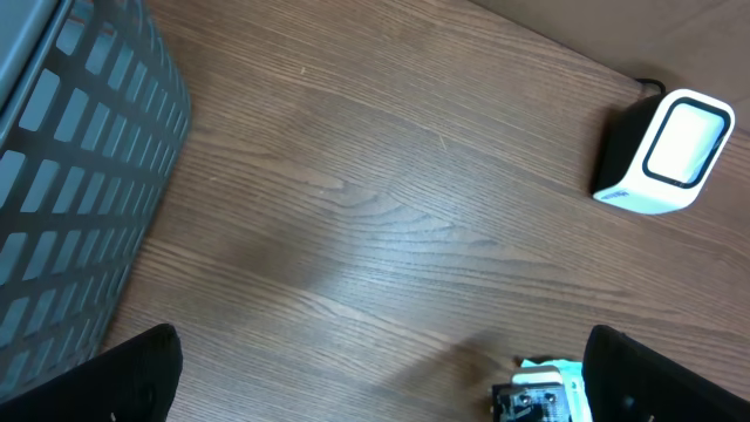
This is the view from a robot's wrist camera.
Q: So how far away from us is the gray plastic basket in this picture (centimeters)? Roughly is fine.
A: 22
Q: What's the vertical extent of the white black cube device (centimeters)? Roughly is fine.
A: 9
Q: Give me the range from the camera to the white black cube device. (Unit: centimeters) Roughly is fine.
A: 39
